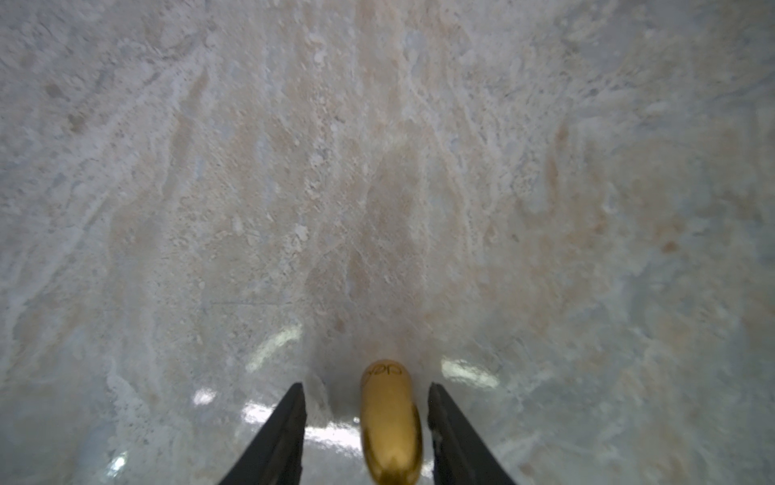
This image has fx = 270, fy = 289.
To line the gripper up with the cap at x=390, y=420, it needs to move 0.5 cm right.
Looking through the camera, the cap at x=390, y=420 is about 7.3 cm away.
